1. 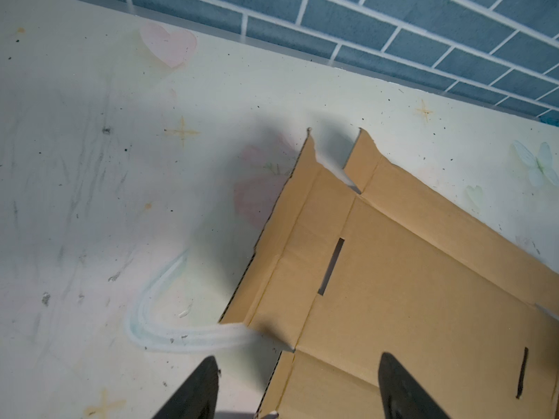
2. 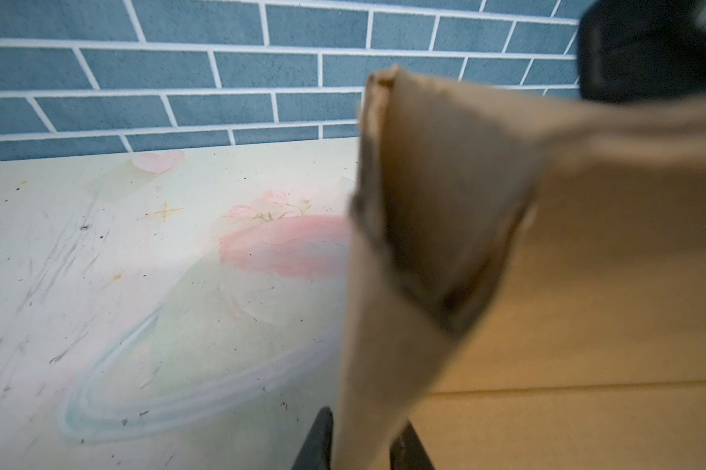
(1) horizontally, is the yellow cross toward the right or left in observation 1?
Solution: left
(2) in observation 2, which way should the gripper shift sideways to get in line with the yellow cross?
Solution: left
